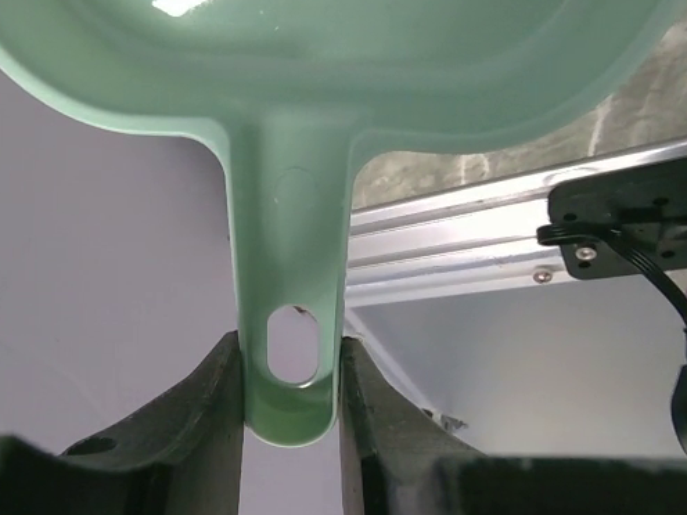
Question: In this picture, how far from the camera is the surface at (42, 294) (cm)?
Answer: about 24.5cm

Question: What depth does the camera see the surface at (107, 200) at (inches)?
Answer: about 11.1in

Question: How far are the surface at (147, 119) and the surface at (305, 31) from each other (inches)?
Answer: about 1.6in

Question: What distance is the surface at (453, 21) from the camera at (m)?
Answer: about 0.116m

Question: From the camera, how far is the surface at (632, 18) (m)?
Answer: about 0.103m

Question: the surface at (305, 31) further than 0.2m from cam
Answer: no

